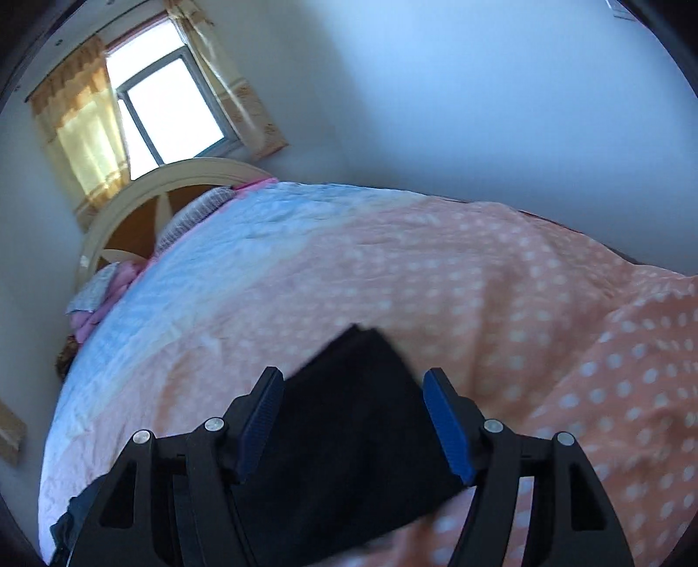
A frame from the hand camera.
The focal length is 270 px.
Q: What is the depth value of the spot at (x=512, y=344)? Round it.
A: 15 centimetres
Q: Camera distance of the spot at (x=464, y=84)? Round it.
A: 74 centimetres
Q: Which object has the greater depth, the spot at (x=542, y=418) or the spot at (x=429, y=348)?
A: the spot at (x=429, y=348)
